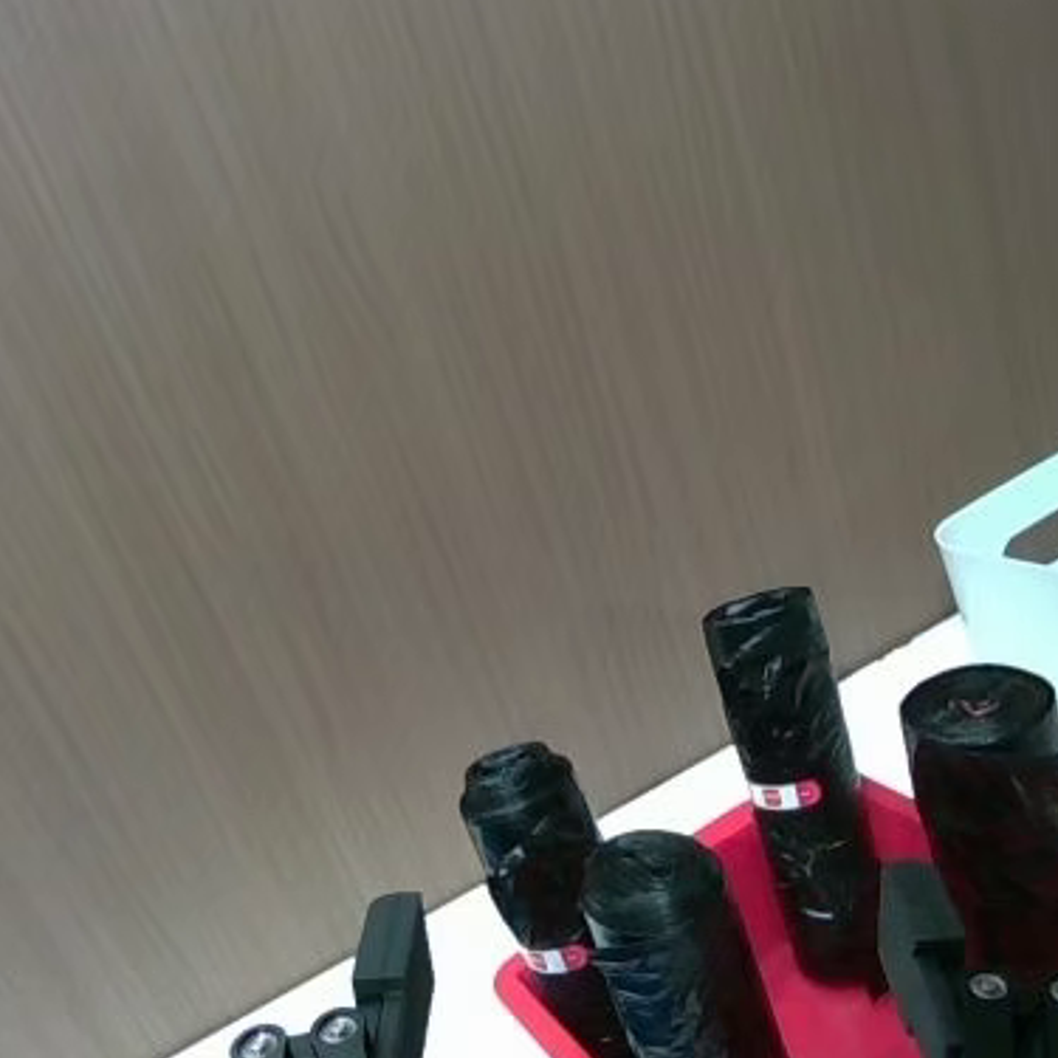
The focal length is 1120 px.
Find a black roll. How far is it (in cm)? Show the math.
Position in the image: (675, 960)
Opposite edges: (621, 1023), (756, 974)
Size in the image = √((756 - 621)² + (1023 - 974)²) = 144 px
True size ≈ 4.0 cm
Depth = focal length × true size / size in the image = 1120 × 4.0 / 144 = 31.1 cm
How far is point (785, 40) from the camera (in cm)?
60.8
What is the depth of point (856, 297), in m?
0.66
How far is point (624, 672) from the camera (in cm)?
63.6
